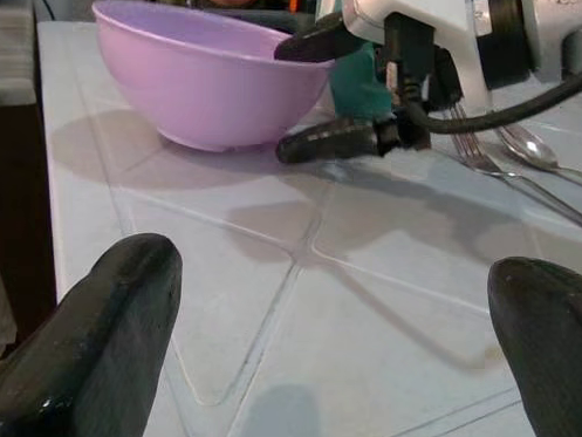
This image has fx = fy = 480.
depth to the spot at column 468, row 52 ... 20.7 centimetres
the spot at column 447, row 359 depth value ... 17.6 centimetres
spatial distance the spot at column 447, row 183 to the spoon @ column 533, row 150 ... 8.9 centimetres
